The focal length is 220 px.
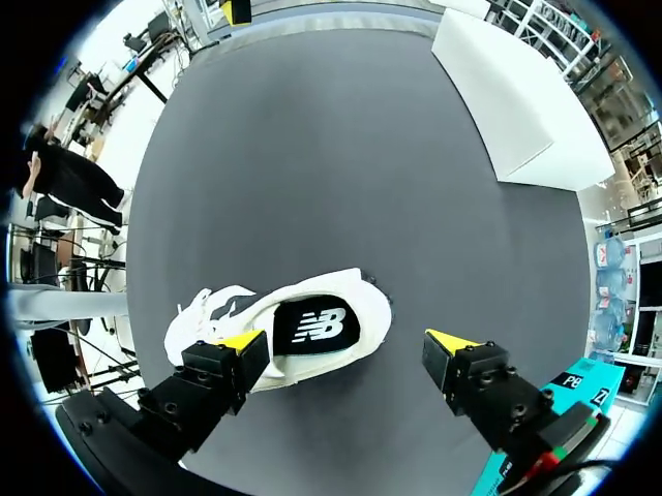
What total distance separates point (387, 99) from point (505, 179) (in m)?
0.227

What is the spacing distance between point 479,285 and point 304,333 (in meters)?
0.228

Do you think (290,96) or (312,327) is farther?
(290,96)

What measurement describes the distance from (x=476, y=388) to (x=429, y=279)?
0.673ft

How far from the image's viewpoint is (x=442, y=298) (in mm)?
250

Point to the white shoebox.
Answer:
[516, 92]

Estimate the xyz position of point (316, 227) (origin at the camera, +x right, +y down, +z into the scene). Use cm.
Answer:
(-3.7, -3.2, 26.0)

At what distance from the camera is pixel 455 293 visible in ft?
0.823

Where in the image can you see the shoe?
[274, 332]

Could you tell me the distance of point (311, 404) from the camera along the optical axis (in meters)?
0.234

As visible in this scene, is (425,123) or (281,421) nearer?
(281,421)

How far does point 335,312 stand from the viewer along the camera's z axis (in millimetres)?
205

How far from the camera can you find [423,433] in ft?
0.744

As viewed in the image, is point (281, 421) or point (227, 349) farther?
point (281, 421)

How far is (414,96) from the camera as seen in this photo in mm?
287

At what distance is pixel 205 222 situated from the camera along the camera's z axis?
10.29 inches

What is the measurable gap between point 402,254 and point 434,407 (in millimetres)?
225

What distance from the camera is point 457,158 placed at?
0.273 meters

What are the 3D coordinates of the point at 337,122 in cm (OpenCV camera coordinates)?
(-1.3, -19.5, 27.9)
